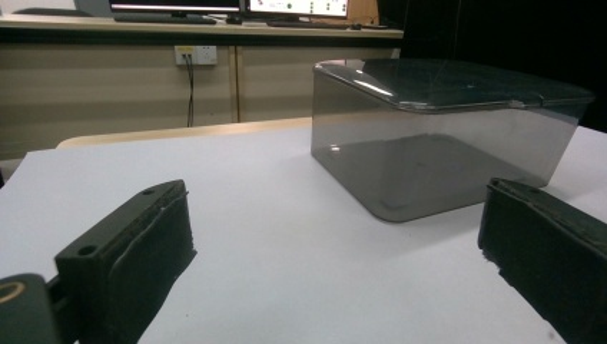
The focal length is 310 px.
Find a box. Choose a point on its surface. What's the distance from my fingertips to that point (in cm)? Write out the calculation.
Where the fingertips would meet: at (332, 190), depth ≈ 11.2 cm
Box: at (443, 129), depth ≈ 21.8 cm
Forward = object depth - fingertip depth = 21.8 - 11.2 = 10.6 cm
Right of the fingertips ≈ 8.9 cm
Down from the fingertips ≈ -3.6 cm
Total distance = √(forward² + right² + down²) = √(10.6² + 8.9² + (-3.6)²) = 14.3 cm
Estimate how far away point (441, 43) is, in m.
1.400
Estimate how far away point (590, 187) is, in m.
0.332
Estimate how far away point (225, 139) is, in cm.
39.2
